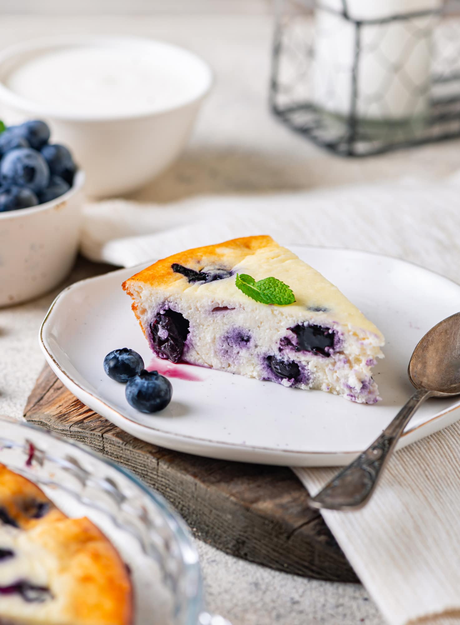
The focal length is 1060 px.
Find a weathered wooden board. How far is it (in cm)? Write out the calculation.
Position in the image: (209, 490)
Edge pixels: (31, 395), (356, 580)
Apparent size = sqrt((356 - 31)^2 + (580 - 395)^2) = 374 px
Physical size ≈ 12.0 cm
Distance = focal length * physical size / apparent size = 1060 * 12.0 / 374 = 34.0 cm
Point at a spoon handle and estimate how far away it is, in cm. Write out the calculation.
Position in the image: (367, 465)
Edge pixels: (329, 508), (428, 391)
Apparent size = sqrt((428 - 329)^2 + (508 - 391)^2) = 153 px
Physical size ≈ 4.6 cm
Distance = focal length * physical size / apparent size = 1060 * 4.6 / 153 = 31.9 cm
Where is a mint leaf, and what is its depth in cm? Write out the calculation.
Position in the image: (265, 290)
Edge pixels: (236, 281), (294, 298)
Apparent size = sqrt((294 - 236)^2 + (298 - 281)^2) = 60 px
Physical size ≈ 2.2 cm
Distance = focal length * physical size / apparent size = 1060 * 2.2 / 60 = 38.9 cm
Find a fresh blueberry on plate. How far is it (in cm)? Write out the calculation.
Position in the image: (148, 392)
Edge pixels: (124, 392), (171, 391)
Apparent size = sqrt((171 - 124)^2 + (392 - 391)^2) = 47 px
Physical size ≈ 1.6 cm
Distance = focal length * physical size / apparent size = 1060 * 1.6 / 47 = 36.1 cm
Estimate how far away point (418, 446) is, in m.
0.355
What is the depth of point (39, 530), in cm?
30.8
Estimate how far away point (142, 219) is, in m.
0.544
